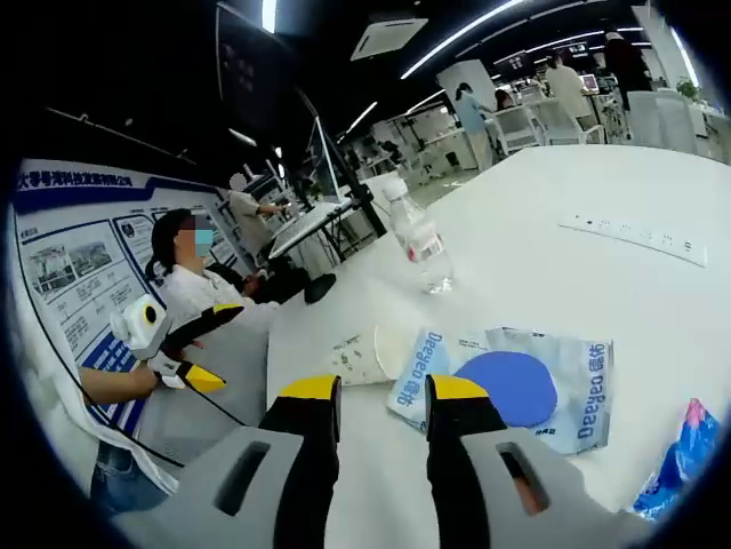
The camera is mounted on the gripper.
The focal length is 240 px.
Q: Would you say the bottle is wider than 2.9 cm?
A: yes
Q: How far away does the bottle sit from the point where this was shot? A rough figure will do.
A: 31 cm
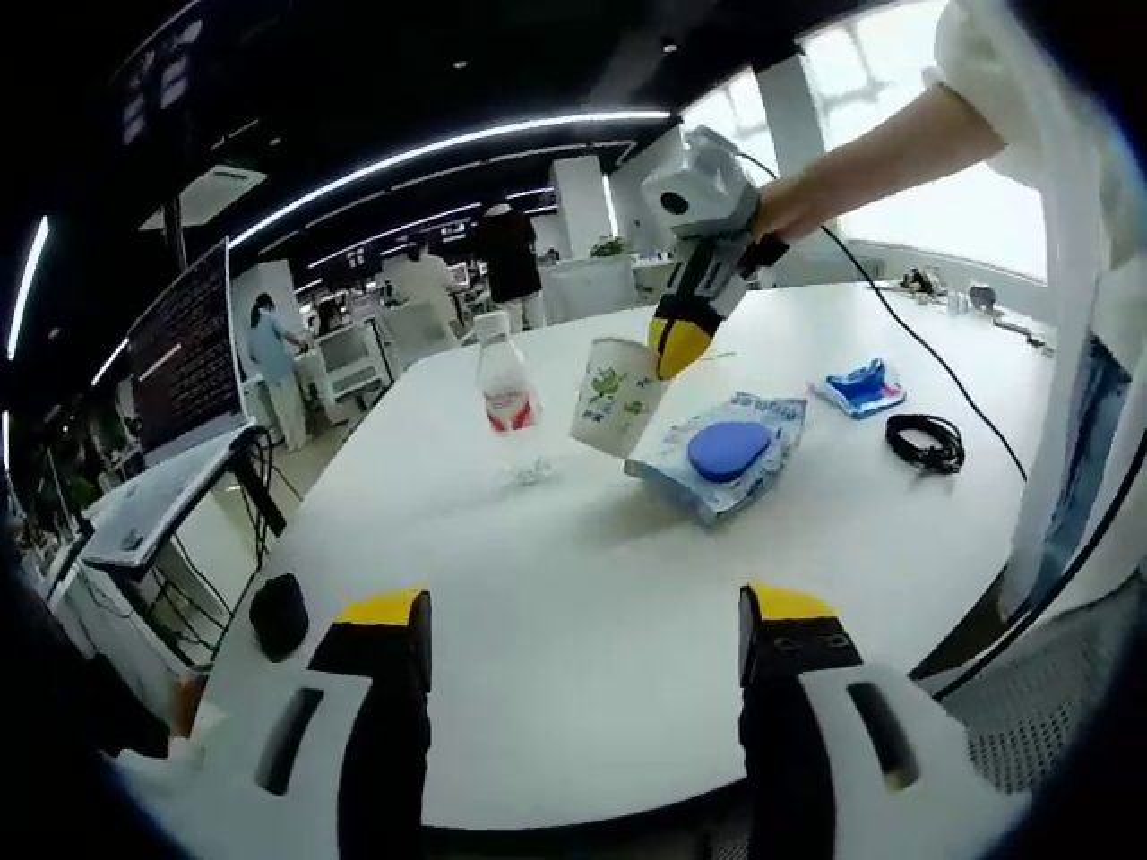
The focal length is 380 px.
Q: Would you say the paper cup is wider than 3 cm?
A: yes
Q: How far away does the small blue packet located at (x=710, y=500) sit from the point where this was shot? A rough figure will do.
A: 30 cm
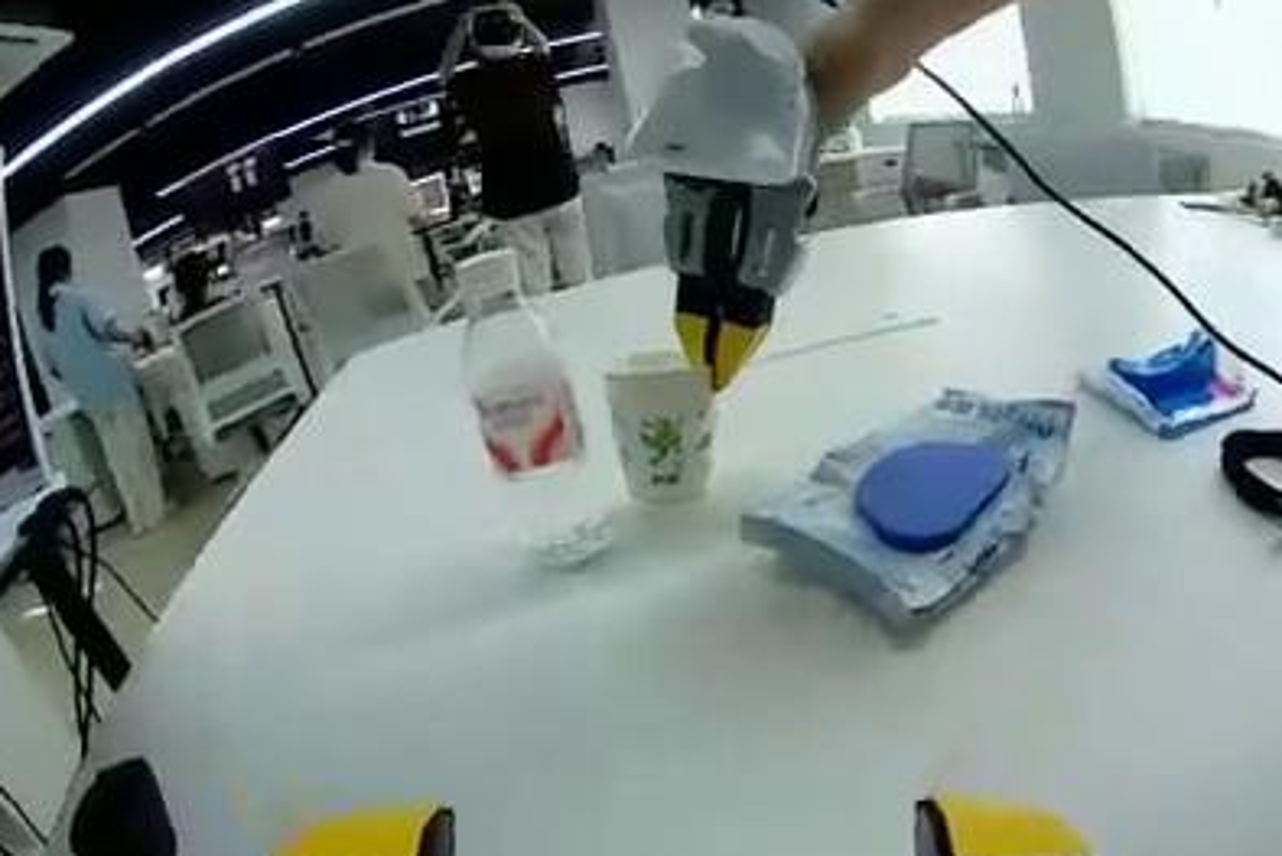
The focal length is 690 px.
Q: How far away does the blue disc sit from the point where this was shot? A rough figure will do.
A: 36 cm
